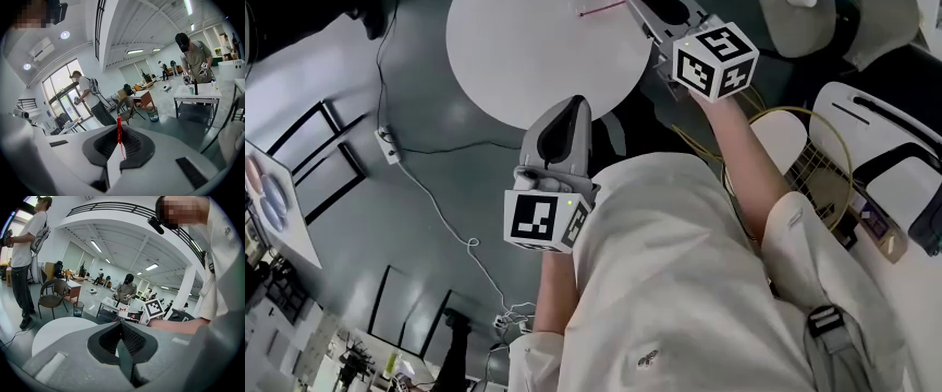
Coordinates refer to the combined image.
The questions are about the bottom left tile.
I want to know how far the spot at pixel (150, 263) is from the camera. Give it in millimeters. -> I'd say 2822 mm.
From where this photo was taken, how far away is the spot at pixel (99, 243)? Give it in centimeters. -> Around 255.8 cm.
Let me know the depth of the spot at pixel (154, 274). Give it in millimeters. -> Approximately 3884 mm.
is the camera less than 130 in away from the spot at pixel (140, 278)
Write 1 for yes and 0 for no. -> 0
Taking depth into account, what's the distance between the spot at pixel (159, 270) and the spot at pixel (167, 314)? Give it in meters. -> My estimate is 2.735 m.
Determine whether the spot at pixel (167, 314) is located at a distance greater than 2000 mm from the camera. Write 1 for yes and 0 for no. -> 0
